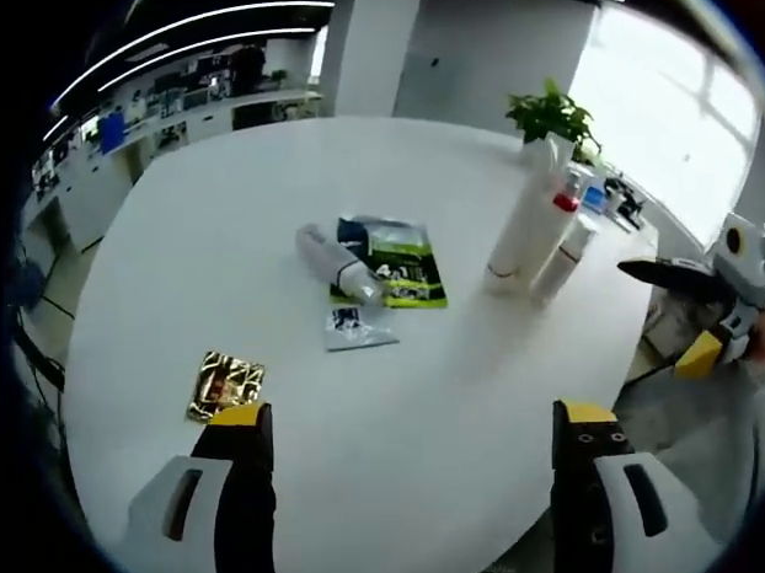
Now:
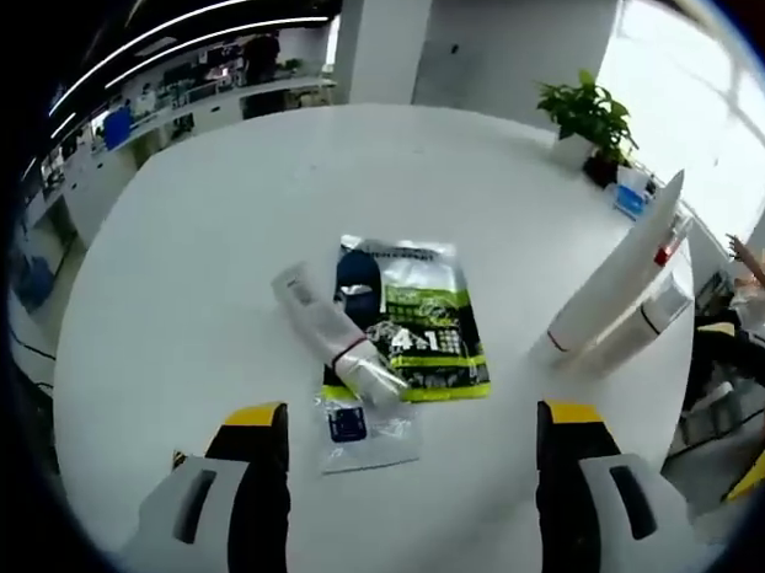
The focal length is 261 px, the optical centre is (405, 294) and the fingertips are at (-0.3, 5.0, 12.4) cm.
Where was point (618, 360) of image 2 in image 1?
[549, 286]
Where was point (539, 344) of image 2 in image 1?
[485, 277]
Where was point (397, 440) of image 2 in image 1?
[382, 329]
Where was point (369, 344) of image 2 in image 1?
[363, 265]
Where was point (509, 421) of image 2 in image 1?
[464, 324]
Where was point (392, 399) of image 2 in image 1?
[378, 299]
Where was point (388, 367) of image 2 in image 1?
[376, 279]
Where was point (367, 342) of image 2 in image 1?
[361, 263]
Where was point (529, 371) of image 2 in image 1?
[478, 294]
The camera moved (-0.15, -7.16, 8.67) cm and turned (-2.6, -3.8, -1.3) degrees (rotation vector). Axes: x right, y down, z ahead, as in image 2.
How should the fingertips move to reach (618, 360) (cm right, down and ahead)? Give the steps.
Same point in image 1: (549, 286)
Lens distortion: too large to triangulate
Depth: about 16.6 cm
Right of the camera: about 18.5 cm
Down from the camera: about 5.8 cm
Offset = (right, down, depth) - fingertips = (18.5, 5.8, 16.6) - (-0.3, 5.0, 12.4) = (18.8, 0.8, 4.2) cm
Between the fingers? no
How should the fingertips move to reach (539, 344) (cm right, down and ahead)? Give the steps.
Same point in image 1: (485, 277)
Lens distortion: too large to triangulate
Depth: about 19.0 cm
Right of the camera: about 10.9 cm
Down from the camera: about 4.1 cm
Offset = (right, down, depth) - fingertips = (10.9, 4.1, 19.0) - (-0.3, 5.0, 12.4) = (11.2, -0.9, 6.6) cm
Between the fingers? no
